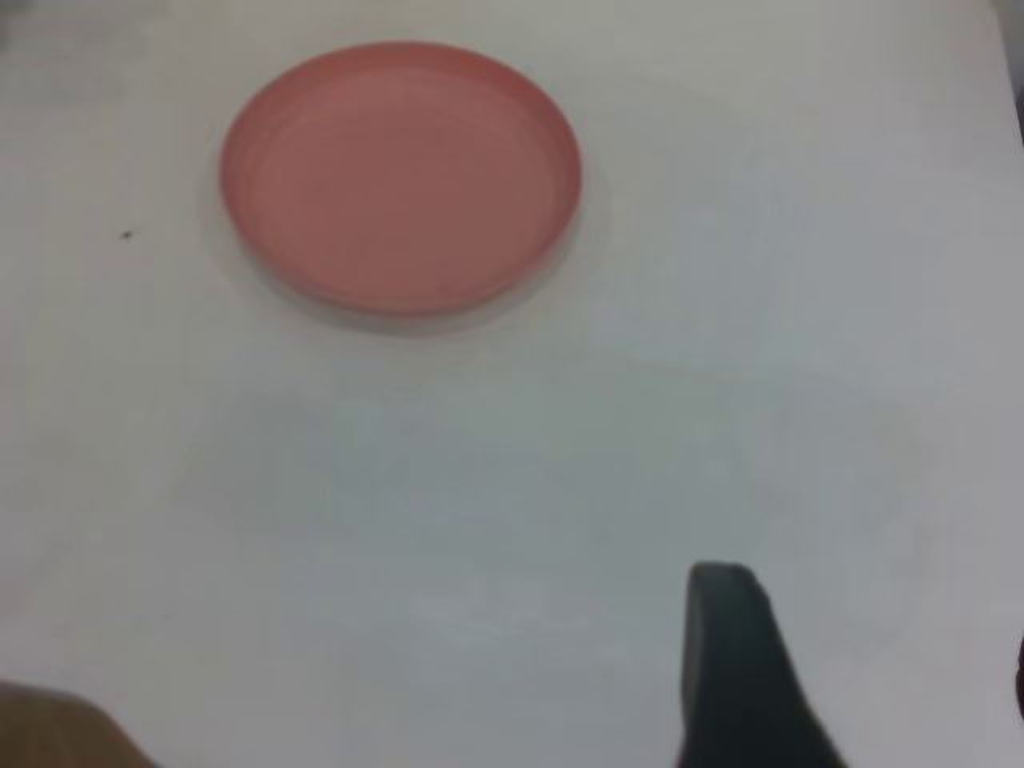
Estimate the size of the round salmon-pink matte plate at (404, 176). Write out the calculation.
Physical size ≈ 20.3 cm
Edge pixels: (221, 179), (580, 179)
Size in pixels = 580 - 221 = 359 px
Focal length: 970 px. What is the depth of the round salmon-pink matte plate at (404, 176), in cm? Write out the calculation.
Distance = focal length × physical size / size in pixels = 970 × 20.3 / 359 = 54.8 cm
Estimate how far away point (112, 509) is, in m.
0.462
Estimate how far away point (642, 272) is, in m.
0.544
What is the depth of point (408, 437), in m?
0.486
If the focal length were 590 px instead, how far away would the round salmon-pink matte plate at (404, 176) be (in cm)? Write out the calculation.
Distance = focal length × physical size / size in pixels = 590 × 20.3 / 359 = 33.4 cm
